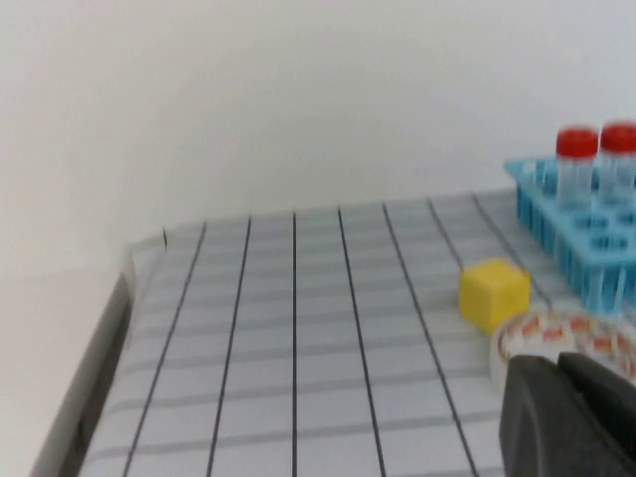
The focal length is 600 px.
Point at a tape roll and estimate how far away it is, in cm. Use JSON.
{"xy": [561, 339], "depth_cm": 43.2}
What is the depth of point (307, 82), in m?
0.614
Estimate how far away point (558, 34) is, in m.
0.605
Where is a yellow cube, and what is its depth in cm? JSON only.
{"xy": [492, 292], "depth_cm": 42.7}
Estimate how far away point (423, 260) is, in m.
0.559
